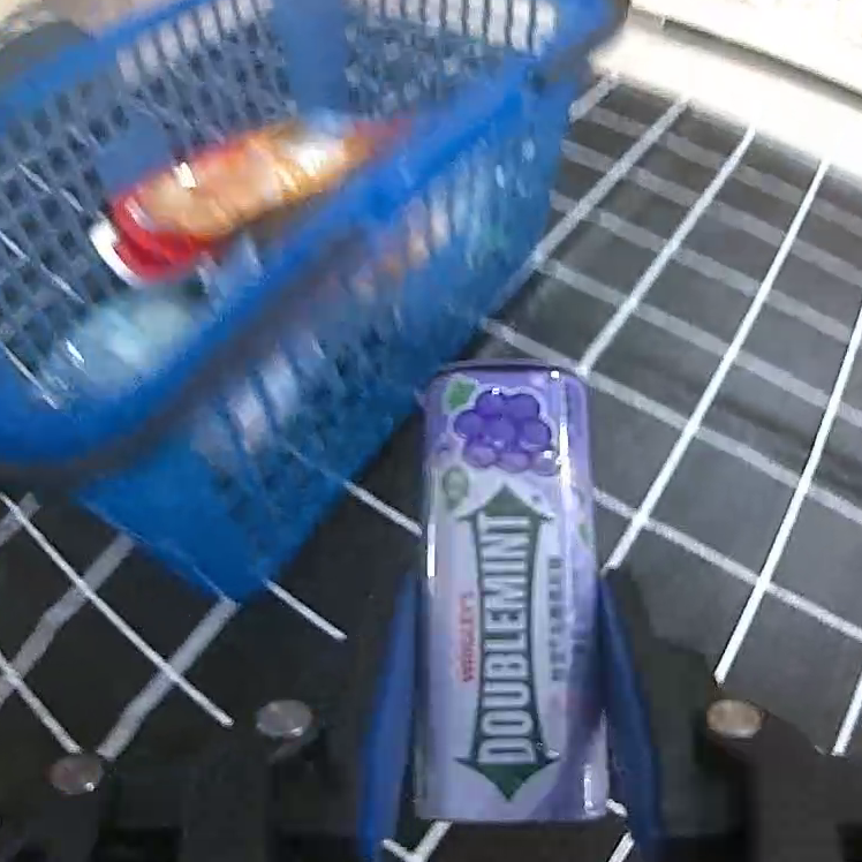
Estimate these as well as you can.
What width must the gripper clear to close on the purple wrapper?
a: 1.1 in
b: 0.5 in
c: 0.3 in
d: 2.1 in
a
Depth estimate for the purple wrapper, please.
a: 2.4 in
b: 10.6 in
c: 6.4 in
d: 3.9 in
d
Estimate depth: the blue plastic basket.
a: 6.4 in
b: 3.4 in
c: 12.0 in
a
